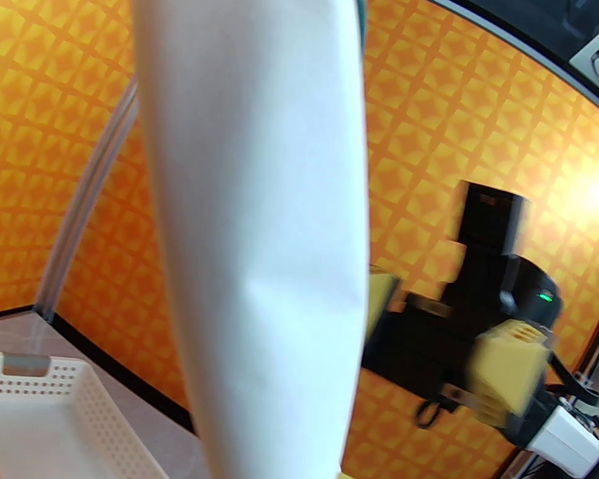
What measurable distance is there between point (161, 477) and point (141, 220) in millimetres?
478

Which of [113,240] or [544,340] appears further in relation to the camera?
[113,240]

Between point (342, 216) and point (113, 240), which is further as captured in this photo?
point (113, 240)

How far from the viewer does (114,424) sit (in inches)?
18.71

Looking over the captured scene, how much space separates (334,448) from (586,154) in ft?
2.657

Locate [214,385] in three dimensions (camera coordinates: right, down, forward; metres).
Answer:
(-0.009, 0.016, 0.043)

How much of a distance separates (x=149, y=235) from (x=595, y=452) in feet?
2.622

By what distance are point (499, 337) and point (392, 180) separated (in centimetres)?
54.3

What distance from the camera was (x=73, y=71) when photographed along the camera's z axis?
561 mm

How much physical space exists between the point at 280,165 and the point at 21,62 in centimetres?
62.5

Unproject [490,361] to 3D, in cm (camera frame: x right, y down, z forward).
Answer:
(8.2, 5.0, 15.7)

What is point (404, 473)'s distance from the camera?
674mm

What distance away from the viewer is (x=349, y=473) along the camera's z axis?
0.691 metres

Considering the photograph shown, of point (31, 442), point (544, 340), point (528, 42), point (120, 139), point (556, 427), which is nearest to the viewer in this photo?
point (544, 340)

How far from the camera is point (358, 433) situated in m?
0.691

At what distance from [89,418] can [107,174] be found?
46.7 cm

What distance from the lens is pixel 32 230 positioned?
652 mm

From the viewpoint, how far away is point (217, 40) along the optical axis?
4.0cm

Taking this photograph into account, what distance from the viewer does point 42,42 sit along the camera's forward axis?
0.468 meters

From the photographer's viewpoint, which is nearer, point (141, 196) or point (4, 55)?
point (4, 55)

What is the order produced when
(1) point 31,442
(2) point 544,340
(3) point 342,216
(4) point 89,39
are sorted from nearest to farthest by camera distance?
1. (3) point 342,216
2. (2) point 544,340
3. (1) point 31,442
4. (4) point 89,39

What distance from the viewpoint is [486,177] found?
2.148 feet

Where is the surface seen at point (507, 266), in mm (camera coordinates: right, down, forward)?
(136, 15, 246)
